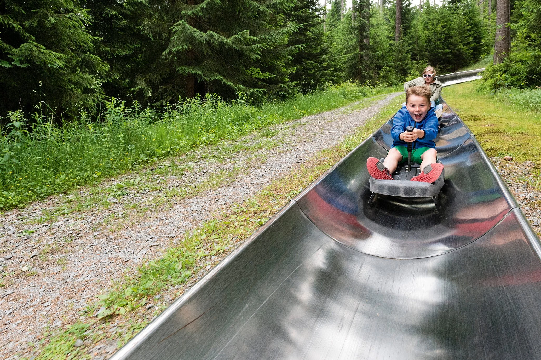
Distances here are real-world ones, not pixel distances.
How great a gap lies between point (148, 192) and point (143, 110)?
13.0 feet

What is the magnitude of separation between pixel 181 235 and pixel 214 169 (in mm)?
2115

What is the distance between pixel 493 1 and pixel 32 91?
127 feet

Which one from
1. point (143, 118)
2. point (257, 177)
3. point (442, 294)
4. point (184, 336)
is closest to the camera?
point (184, 336)

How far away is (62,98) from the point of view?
6.21 metres

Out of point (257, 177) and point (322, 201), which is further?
point (257, 177)

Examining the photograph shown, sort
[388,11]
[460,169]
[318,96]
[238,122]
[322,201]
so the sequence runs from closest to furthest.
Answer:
[322,201], [460,169], [238,122], [318,96], [388,11]

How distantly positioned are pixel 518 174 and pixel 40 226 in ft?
17.4

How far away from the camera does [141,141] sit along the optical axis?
565cm

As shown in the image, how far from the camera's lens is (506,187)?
2125mm

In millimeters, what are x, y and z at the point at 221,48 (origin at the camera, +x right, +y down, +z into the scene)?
(-1391, -3754, 9074)

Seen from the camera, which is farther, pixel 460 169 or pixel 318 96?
pixel 318 96

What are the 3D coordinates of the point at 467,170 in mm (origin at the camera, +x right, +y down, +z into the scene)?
(1931, -97, 3130)

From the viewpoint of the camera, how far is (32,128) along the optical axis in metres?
4.85

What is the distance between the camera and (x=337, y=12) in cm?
3810

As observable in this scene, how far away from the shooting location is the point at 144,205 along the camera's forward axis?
3.74m

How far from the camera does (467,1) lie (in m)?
26.1

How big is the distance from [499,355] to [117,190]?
4.10 meters

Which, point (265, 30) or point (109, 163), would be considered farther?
point (265, 30)

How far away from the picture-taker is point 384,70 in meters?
23.7

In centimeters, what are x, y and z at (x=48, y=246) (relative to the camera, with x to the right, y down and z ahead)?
(-197, 59, 291)

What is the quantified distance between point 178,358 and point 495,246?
1701 millimetres

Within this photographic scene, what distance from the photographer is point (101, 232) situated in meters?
3.15
